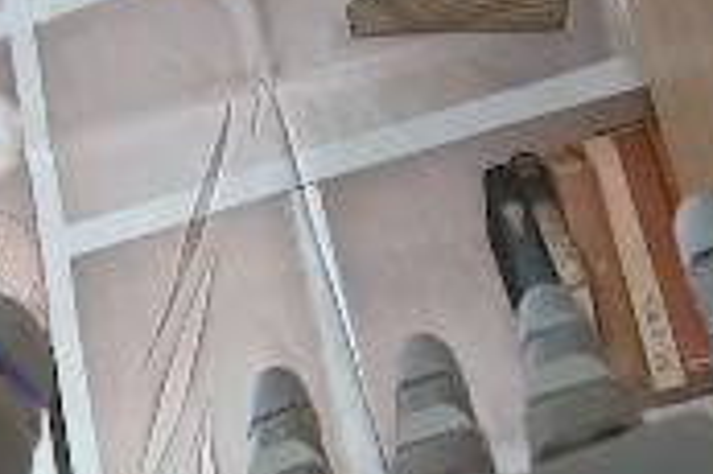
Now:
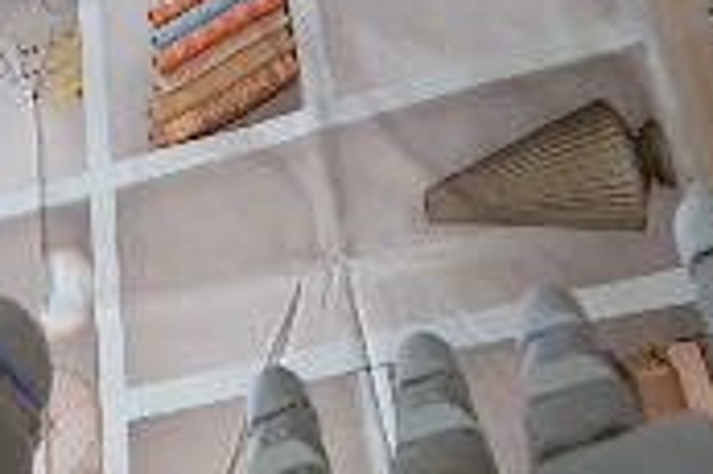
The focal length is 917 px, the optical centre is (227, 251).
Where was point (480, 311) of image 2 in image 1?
[408, 121]
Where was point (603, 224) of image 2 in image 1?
[524, 26]
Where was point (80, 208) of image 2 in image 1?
[0, 47]
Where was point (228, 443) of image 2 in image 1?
[169, 269]
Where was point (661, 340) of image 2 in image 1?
[579, 135]
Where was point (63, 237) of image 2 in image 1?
out of view
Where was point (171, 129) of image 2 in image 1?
out of view
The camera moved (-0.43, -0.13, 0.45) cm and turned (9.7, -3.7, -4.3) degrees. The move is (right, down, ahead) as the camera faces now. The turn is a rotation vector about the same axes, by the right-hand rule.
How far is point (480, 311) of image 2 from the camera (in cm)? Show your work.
Match in image 1: (408, 121)
Lens distortion: small, but non-square pixels can throw off triangulation
Depth ~ 50.7 cm
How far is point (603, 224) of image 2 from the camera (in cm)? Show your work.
Match in image 1: (524, 26)
Lens distortion: small, but non-square pixels can throw off triangulation
Depth ~ 50.6 cm
